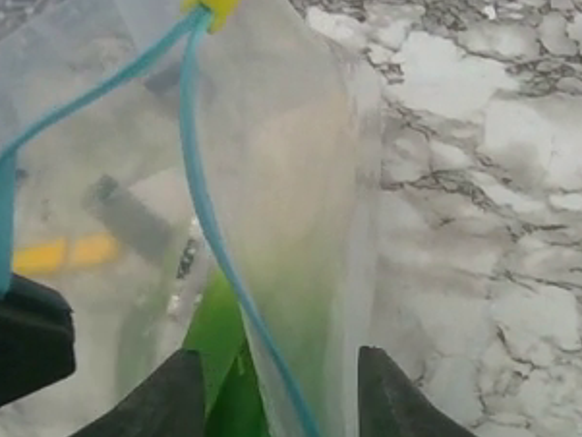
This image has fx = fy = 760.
What's the as-the-crow-flies distance from the spot at (x=420, y=318) to the spot at (x=111, y=248)? Measure in mm. Roughly is fine. -> around 182 mm
At what distance from the camera does the spot at (x=111, y=248) appear? Measure in mm. Roughly is fine. -> around 440 mm
I'd like the distance from the camera to the spot at (x=408, y=250). Measure in mm. Roughly is fine. -> around 391 mm
Between the spot at (x=432, y=209) and the spot at (x=29, y=190), what's the distance? Measure in mm. Roughly is fine. -> around 242 mm
Estimate the distance between the camera and the spot at (x=581, y=39). Measure in mm. Roughly is fine. -> around 384 mm
Quick one: depth of the spot at (x=29, y=190)? Measure in mm. Roughly is fine. -> around 464 mm
